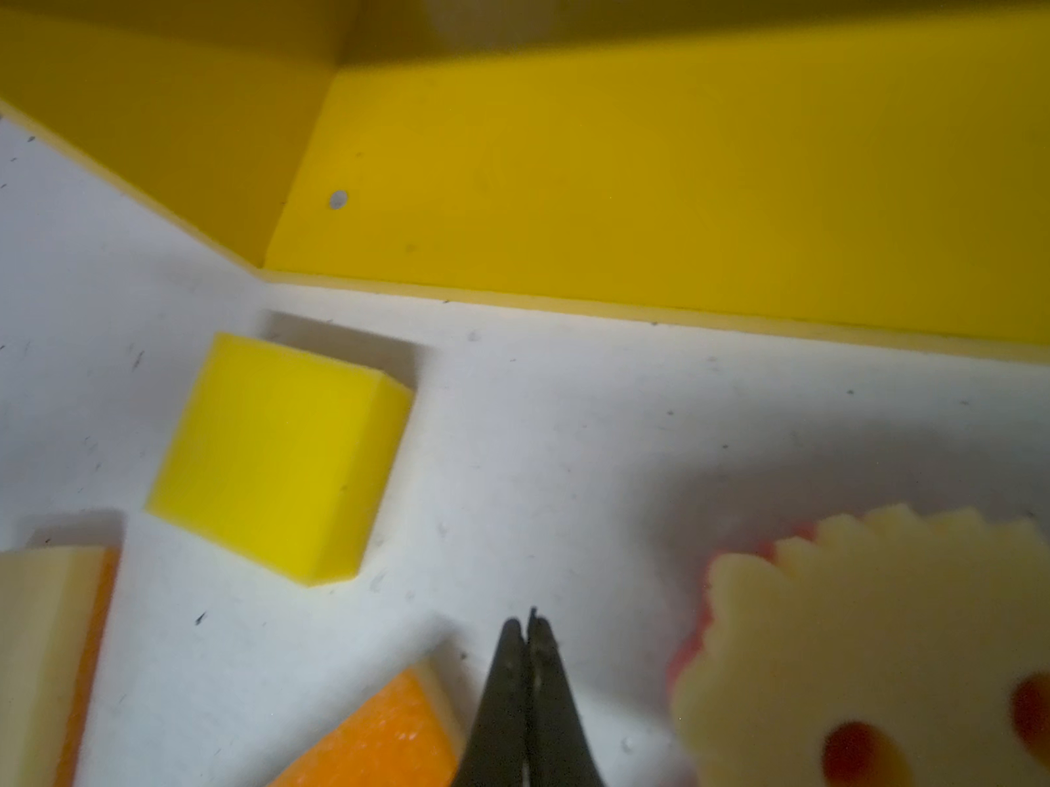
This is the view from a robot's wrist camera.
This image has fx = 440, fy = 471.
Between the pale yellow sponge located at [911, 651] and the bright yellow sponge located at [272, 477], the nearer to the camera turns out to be the pale yellow sponge.
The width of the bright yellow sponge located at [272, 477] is 8.7 cm.
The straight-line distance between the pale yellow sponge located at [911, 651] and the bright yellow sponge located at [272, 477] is 18.2 cm.
